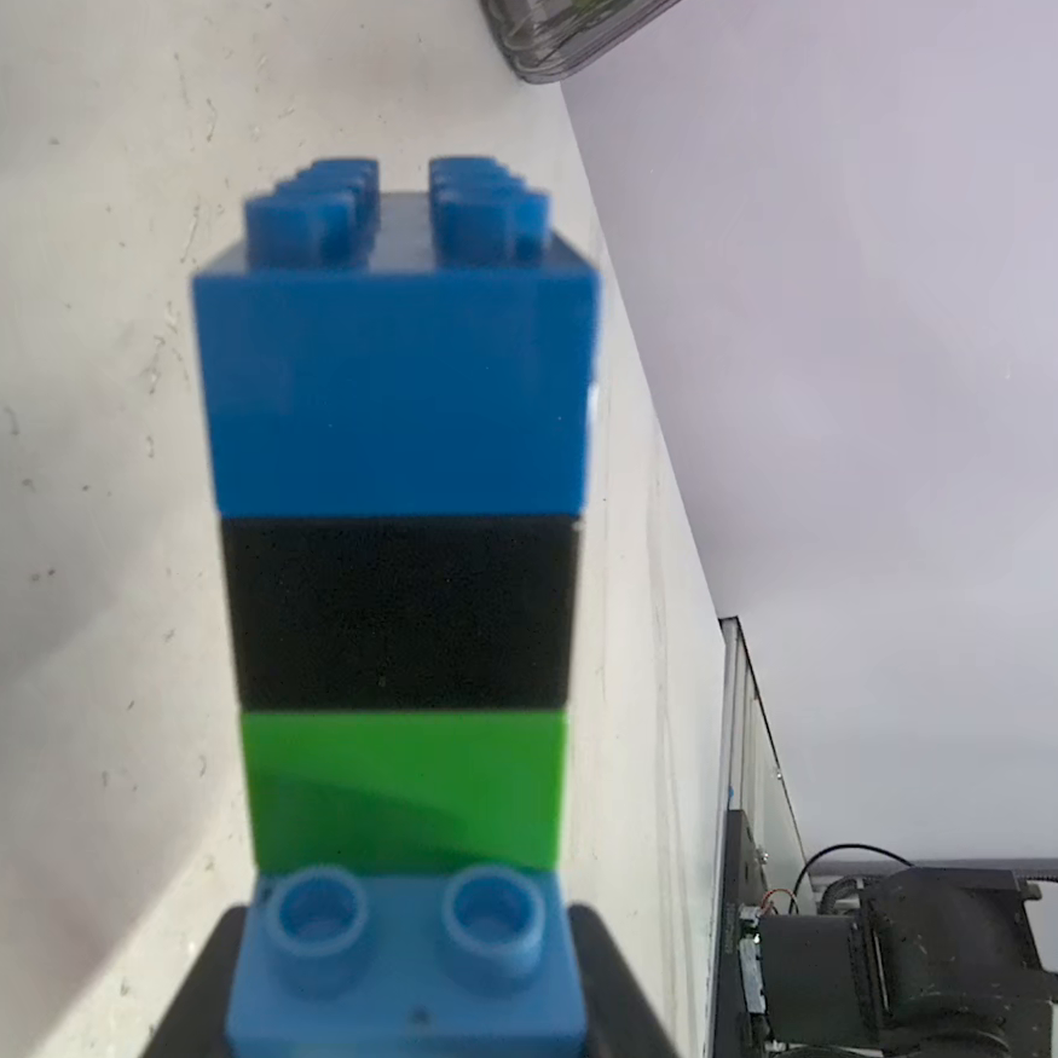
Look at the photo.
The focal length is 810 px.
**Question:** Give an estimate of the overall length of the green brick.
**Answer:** 3.1 cm

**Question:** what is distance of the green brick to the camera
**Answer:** 7.9 cm

